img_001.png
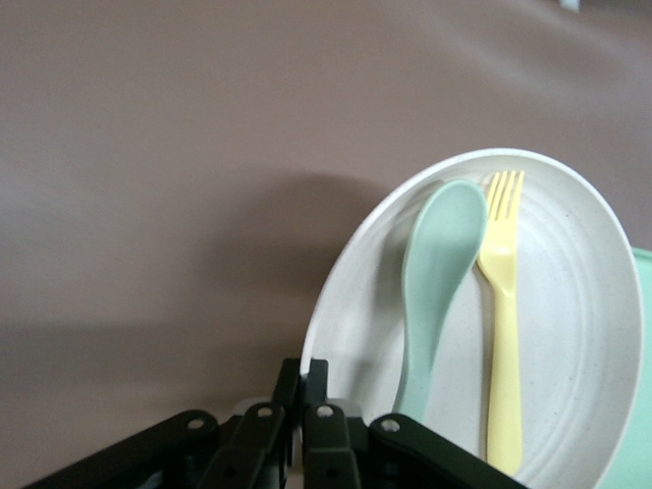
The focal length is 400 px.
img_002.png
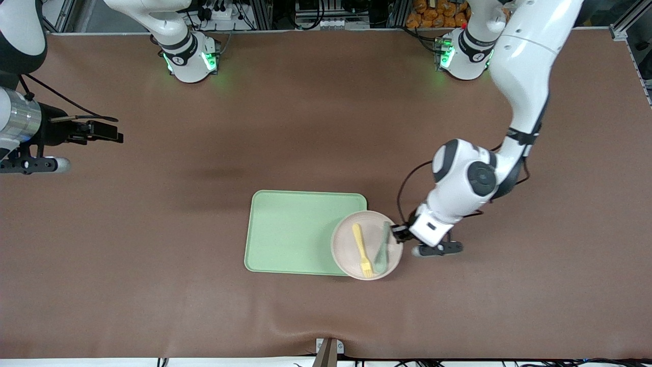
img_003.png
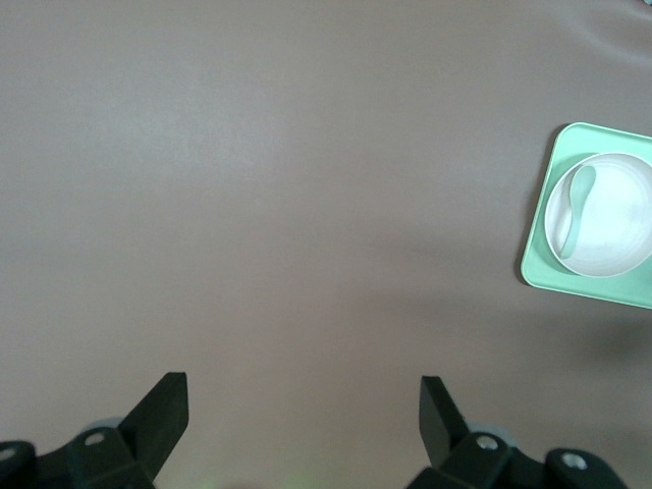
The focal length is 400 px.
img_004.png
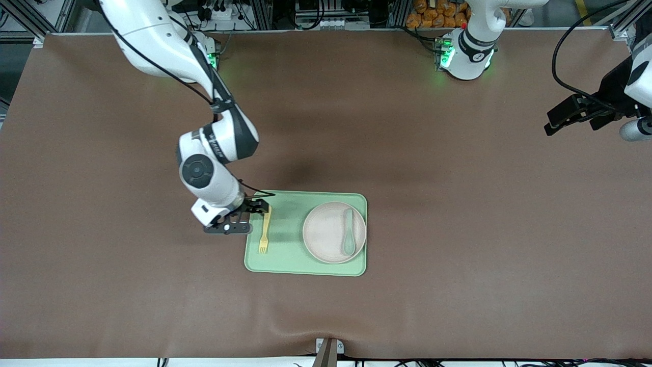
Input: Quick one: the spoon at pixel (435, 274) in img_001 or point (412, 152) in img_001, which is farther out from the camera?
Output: Point (412, 152) in img_001.
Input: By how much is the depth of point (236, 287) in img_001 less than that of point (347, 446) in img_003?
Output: 435mm.
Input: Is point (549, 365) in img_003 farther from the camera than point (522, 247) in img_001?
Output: Yes.
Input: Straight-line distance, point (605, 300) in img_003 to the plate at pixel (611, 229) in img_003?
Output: 120mm.
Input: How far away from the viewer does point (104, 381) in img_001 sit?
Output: 225mm.
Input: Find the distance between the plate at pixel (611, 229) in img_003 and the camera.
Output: 638mm.
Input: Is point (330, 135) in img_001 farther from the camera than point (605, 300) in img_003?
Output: No.
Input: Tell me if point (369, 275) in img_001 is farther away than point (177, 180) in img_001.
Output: No.
